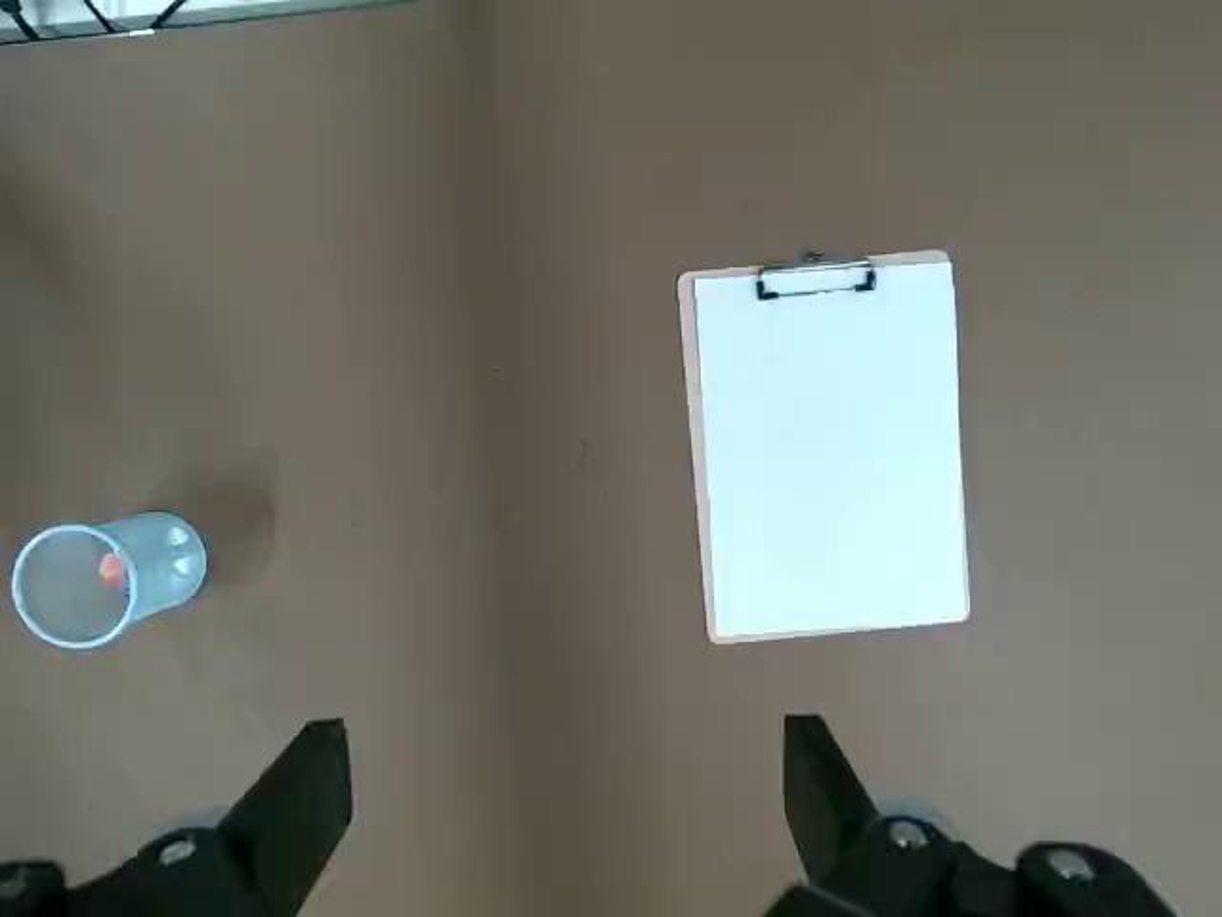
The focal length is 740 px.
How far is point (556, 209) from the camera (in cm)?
60.3
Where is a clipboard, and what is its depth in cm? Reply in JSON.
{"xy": [821, 362], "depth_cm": 61.1}
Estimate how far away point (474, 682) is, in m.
0.627
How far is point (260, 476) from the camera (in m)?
0.616
